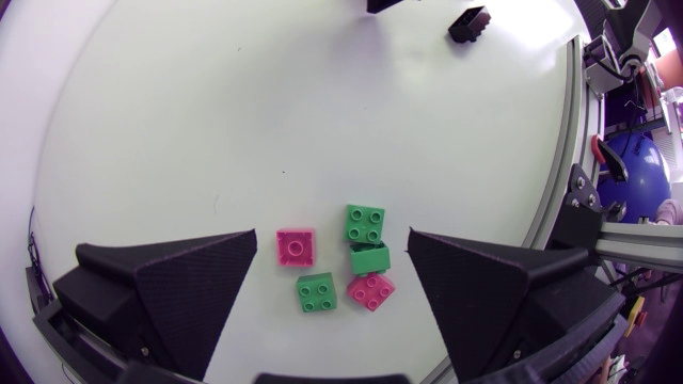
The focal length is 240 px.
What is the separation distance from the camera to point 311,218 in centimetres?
22.1

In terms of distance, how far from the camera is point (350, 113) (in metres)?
0.228

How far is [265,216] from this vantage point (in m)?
0.223

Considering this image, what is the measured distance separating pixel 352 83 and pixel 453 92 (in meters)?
0.109

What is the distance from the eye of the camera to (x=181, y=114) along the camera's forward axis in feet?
0.778

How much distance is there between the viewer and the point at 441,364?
197mm

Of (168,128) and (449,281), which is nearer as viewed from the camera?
(449,281)

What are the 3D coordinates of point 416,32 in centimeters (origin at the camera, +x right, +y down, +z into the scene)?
(10.0, -16.2, 23.3)

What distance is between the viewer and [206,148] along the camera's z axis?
0.760 ft

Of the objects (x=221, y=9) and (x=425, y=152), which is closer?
(x=425, y=152)

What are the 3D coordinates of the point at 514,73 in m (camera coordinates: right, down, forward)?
(0.238, -0.129, 0.224)

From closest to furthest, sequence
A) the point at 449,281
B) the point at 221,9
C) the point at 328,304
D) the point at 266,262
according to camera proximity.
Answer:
the point at 449,281 → the point at 328,304 → the point at 266,262 → the point at 221,9

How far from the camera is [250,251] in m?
0.103

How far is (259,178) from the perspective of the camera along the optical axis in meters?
0.226

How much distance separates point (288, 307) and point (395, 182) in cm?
16.2

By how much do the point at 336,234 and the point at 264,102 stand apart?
0.147 m

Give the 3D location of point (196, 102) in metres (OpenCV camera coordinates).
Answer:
(-0.151, -0.080, 0.237)

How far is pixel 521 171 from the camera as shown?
21.5cm

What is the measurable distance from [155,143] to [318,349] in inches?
11.82

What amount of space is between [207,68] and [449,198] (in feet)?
0.989

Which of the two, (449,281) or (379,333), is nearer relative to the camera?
(449,281)

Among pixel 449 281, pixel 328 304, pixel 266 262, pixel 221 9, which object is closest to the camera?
pixel 449 281

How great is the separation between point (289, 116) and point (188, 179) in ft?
0.424
